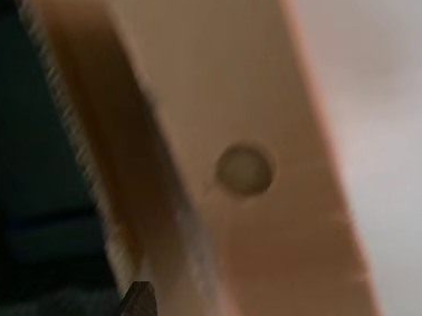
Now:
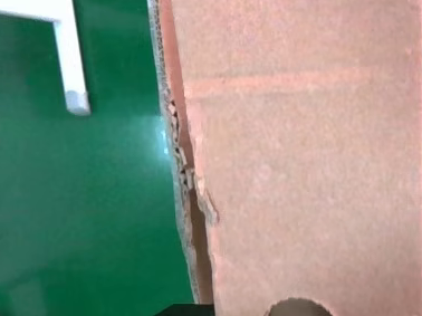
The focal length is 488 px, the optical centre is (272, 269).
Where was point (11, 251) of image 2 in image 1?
out of view
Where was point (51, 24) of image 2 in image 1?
out of view
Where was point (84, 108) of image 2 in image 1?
out of view
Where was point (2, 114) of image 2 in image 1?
out of view
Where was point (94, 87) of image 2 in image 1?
out of view
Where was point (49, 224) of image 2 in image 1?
out of view
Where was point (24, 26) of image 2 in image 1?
out of view
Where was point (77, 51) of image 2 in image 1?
out of view
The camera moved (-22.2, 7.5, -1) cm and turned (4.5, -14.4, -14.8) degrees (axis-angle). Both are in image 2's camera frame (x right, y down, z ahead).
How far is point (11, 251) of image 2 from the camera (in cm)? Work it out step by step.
Match in image 1: out of view, so can't triangulate
Estimated depth ≈ 167.9 cm
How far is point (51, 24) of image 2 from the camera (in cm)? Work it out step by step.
Match in image 1: out of view, so can't triangulate
Estimated depth ≈ 129.3 cm
